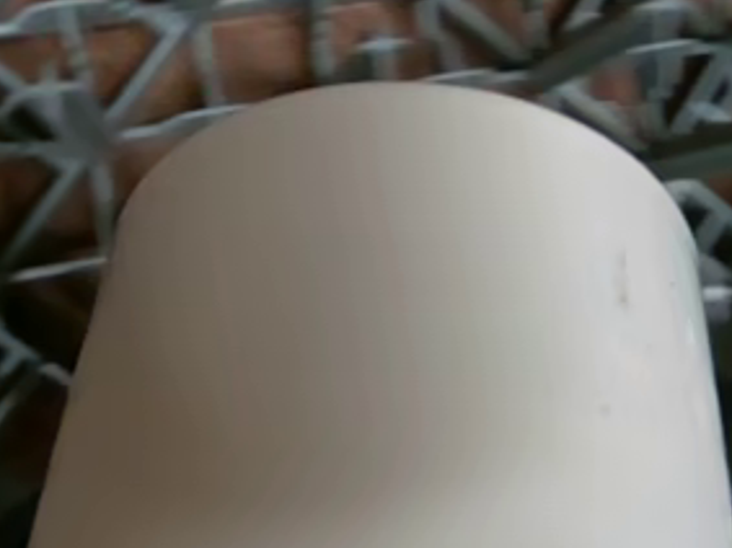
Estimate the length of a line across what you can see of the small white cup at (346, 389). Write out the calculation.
Actual size ≈ 6.4 cm
Edges: (71, 389), (715, 389)
Apparent size = 715 - 71 = 644 px
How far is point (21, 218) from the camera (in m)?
0.26
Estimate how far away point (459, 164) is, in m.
0.08
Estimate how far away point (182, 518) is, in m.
0.06
